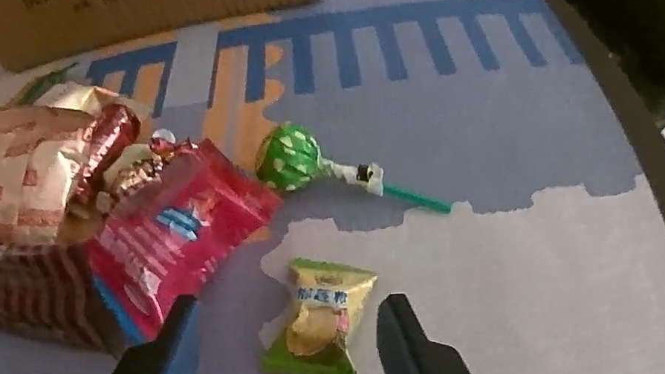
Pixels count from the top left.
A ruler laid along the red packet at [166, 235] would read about 6.5 centimeters.
